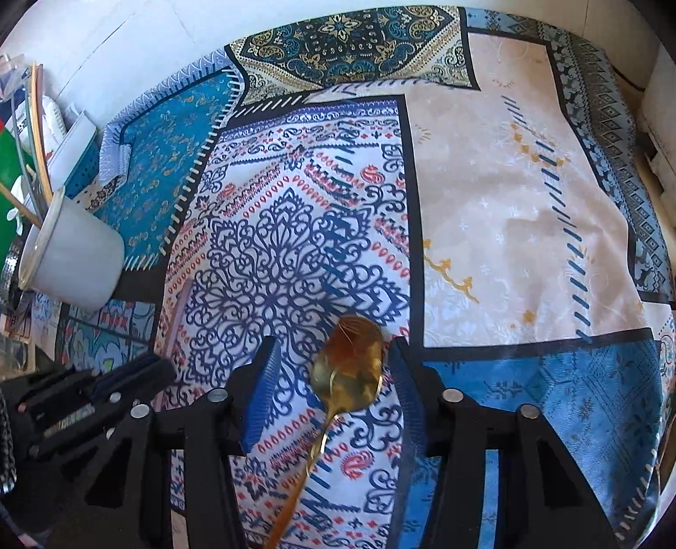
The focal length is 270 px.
**Question:** So how far away from us is the point at x=407, y=66 in this picture? Use m. Roughly is fine.
**Answer:** 0.20 m

**Question:** Find out if the gold spoon at pixel x=348, y=365 is farther than 0.047 m from the camera
Write 1 for yes and 0 for no.
**Answer:** 1

**Question:** Distance of the patchwork-print tablecloth at pixel x=506, y=198 from the lens? Use m. Roughly is fine.
**Answer:** 0.14 m

**Question:** Tell me the distance from the viewpoint to the point at x=442, y=96. Use m. Roughly is fine.
**Answer:** 0.17 m

**Question:** distance camera the point at x=223, y=133
Use m. Roughly is fine.
**Answer:** 0.22 m

**Question:** please estimate depth for the point at x=229, y=340
Use m. Roughly is fine.
**Answer:** 0.14 m

**Question:** Compute the depth of the point at x=294, y=152 in camera coordinates. Use m. Roughly is fine.
**Answer:** 0.18 m

